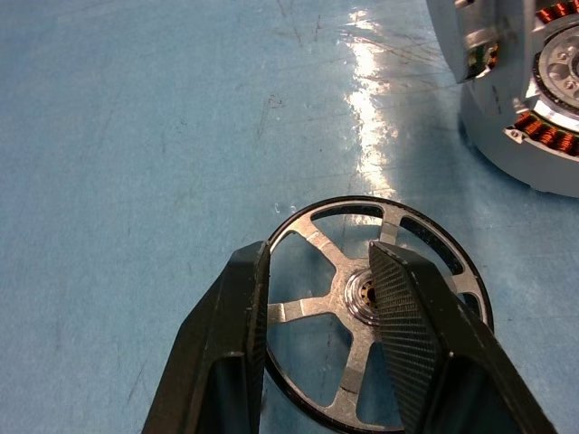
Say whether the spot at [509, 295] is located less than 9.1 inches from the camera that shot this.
Yes
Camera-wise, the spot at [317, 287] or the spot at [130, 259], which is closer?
spot at [317, 287]
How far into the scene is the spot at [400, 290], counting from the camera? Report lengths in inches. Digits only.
3.2
